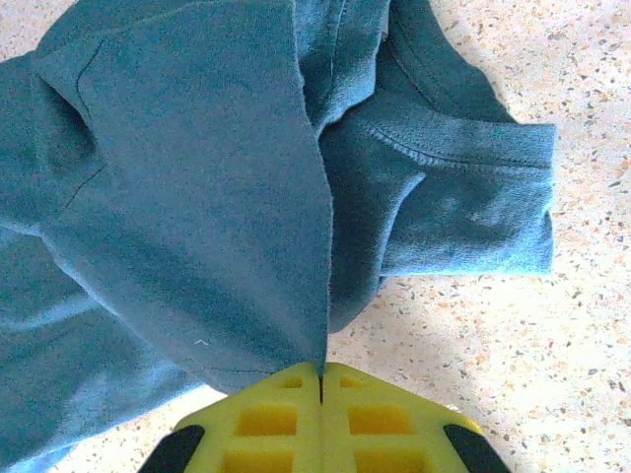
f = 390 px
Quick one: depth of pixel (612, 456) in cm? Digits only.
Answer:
16.4
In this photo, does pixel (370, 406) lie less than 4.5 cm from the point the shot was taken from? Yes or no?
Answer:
No
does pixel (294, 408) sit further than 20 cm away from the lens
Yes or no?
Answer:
No
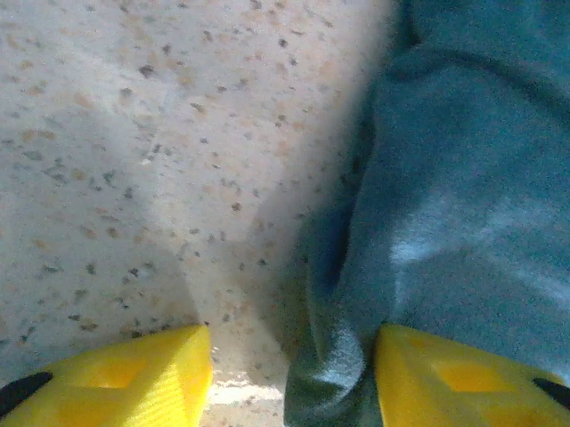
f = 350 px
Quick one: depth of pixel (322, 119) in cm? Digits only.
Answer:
9.9
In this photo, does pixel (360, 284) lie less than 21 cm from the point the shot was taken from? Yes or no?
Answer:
Yes
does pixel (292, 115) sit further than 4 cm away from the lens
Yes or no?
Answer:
Yes
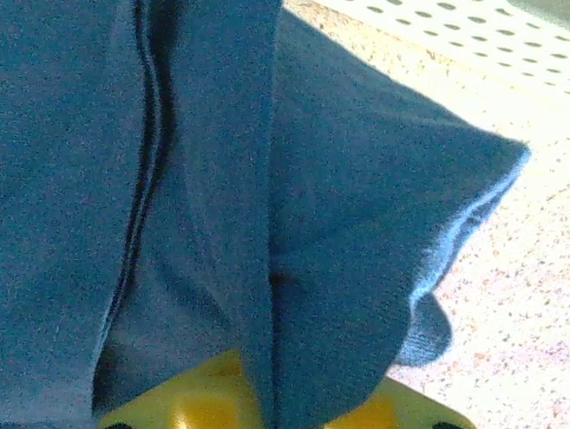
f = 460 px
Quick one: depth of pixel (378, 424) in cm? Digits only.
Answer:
6.9
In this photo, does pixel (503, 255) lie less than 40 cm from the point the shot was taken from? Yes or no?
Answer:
Yes
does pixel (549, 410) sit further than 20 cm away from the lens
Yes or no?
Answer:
Yes
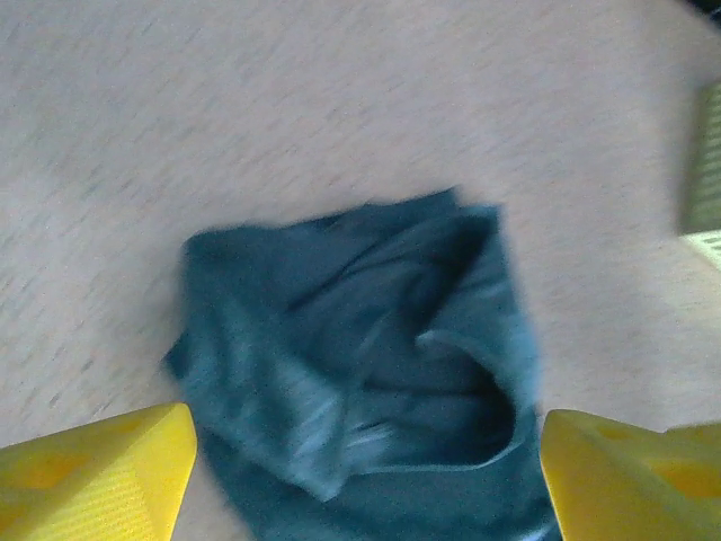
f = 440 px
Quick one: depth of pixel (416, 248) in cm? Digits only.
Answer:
25.2
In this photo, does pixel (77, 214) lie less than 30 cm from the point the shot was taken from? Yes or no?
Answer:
Yes
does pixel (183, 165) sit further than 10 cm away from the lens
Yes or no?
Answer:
Yes
